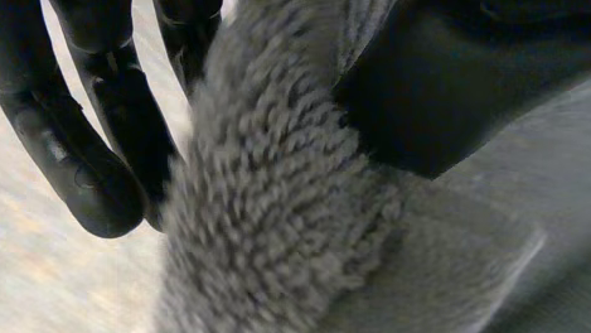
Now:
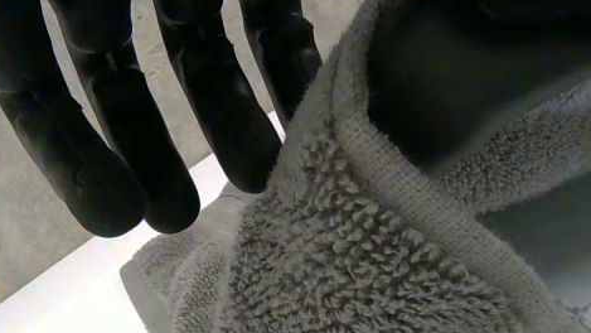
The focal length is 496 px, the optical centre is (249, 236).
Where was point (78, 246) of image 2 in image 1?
out of view
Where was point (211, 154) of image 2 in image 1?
hidden
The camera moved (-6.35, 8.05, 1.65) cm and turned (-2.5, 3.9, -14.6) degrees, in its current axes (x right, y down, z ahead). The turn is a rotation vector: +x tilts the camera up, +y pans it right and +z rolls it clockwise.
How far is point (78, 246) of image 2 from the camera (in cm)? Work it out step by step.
Same point in image 1: out of view, so can't triangulate
Estimated depth: about 61.5 cm
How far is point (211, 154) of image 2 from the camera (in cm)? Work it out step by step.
Same point in image 1: hidden, so can't triangulate
Estimated depth: about 63.9 cm
